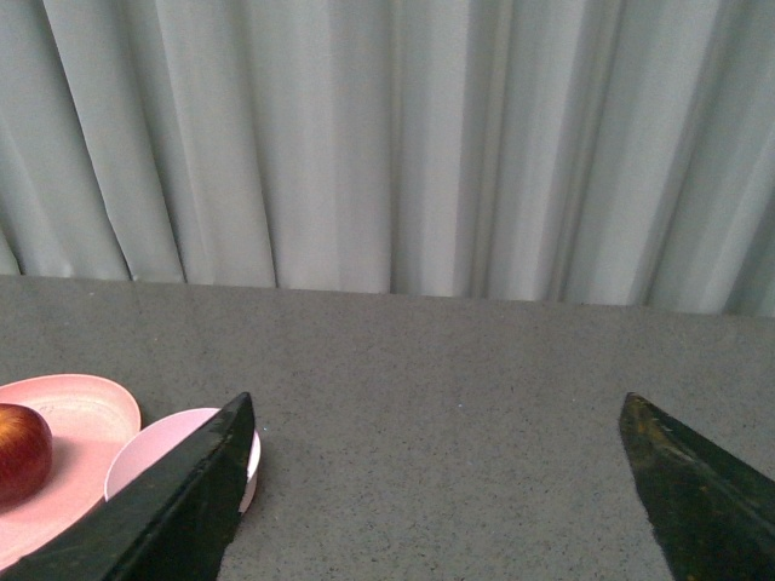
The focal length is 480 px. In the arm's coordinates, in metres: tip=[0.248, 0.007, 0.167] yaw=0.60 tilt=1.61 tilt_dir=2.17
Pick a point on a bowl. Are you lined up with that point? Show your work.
Bowl: at (173, 429)
Where the gripper would land if it went straight down: below the picture
Offset right in the picture ≈ -0.211 m
Offset up in the picture ≈ 0.255 m
Picture right, in the arm's axes = (cos(yaw), sin(yaw)) = (cos(0.60), sin(0.60)) = (0.825, 0.565)
Picture up, in the arm's axes = (-sin(yaw), cos(yaw)) = (-0.565, 0.825)
Move = offset right · picture right + offset up · picture up = -0.211 · (0.825, 0.565) + 0.255 · (-0.565, 0.825) = (-0.318, 0.091) m
Goal = tip + move = (0.248, 0.007) + (-0.318, 0.091) = (-0.070, 0.098) m
Distance to move = √((-0.318)² + 0.091²) = 0.331 m
Lined up (within 0.02 m)? 0.331 ≥ 0.02, so no
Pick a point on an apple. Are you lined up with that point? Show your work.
Apple: at (26, 432)
Where the gripper would land if it went straight down: below the picture
Offset right in the picture ≈ -0.316 m
Offset up in the picture ≈ 0.221 m
Picture right, in the arm's axes = (cos(yaw), sin(yaw)) = (cos(0.60), sin(0.60)) = (0.825, 0.565)
Picture up, in the arm's axes = (-sin(yaw), cos(yaw)) = (-0.565, 0.825)
Move = offset right · picture right + offset up · picture up = -0.316 · (0.825, 0.565) + 0.221 · (-0.565, 0.825) = (-0.386, 0.004) m
Goal = tip + move = (0.248, 0.007) + (-0.386, 0.004) = (-0.138, 0.011) m
Distance to move = √((-0.386)² + 0.004²) = 0.386 m
Lined up (within 0.02 m)? 0.386 ≥ 0.02, so no
